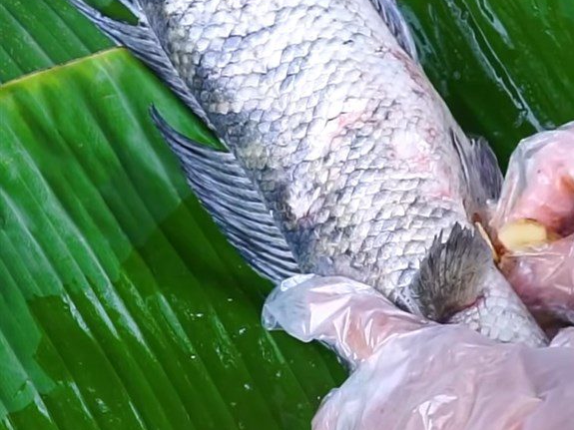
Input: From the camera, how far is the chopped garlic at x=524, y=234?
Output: 37 cm
